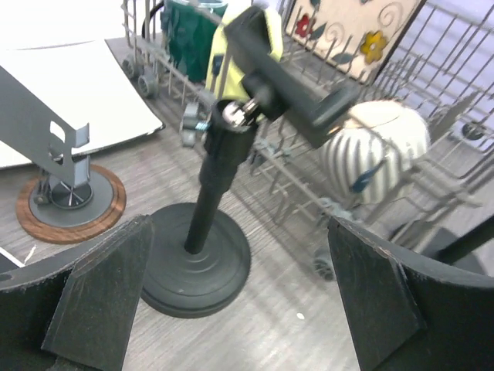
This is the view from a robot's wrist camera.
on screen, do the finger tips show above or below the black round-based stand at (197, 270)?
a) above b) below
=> a)
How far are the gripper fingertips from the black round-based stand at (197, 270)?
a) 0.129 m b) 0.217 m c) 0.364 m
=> a)
